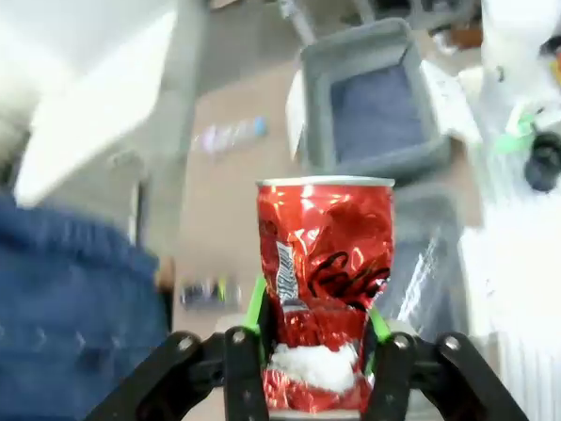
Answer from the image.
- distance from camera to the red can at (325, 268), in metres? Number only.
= 0.112
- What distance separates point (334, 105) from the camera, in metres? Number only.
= 0.657
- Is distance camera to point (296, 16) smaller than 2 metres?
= Yep
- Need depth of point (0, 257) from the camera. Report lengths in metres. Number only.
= 0.426
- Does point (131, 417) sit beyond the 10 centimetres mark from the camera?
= Nope
